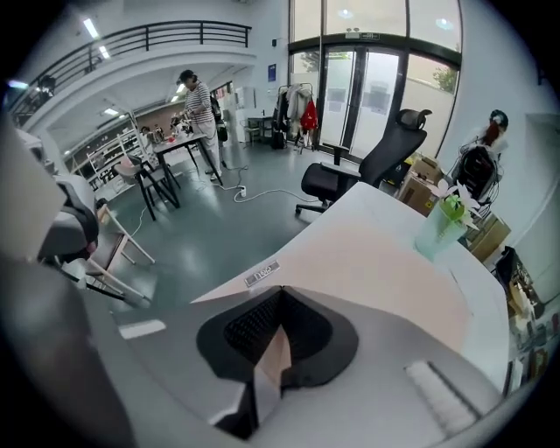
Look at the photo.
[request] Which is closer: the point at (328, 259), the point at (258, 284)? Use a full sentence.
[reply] In the depth comparison of the point at (328, 259) and the point at (258, 284), the closer one is the point at (258, 284).
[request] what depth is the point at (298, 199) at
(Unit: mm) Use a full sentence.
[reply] The camera sees the point at (298, 199) at a depth of 1545 mm.
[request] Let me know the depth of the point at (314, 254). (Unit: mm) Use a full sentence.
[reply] The point at (314, 254) has a depth from the camera of 198 mm.
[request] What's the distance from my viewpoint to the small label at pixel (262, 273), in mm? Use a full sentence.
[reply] By my estimate, the small label at pixel (262, 273) is 175 mm from the camera.
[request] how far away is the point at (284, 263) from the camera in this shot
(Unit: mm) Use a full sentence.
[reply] Measured from the camera, the point at (284, 263) is 187 mm away.
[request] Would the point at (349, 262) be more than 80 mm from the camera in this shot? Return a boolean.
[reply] True
